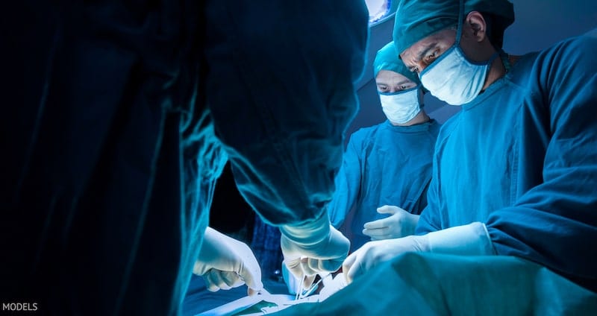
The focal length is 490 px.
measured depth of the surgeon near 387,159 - 1.55 m
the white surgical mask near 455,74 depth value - 1.05 m
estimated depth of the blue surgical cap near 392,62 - 1.47 m
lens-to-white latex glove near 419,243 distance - 0.88 m
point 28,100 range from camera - 0.49 m
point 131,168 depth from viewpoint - 0.51 m
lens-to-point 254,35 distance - 0.54 m
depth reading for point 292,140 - 0.57 m
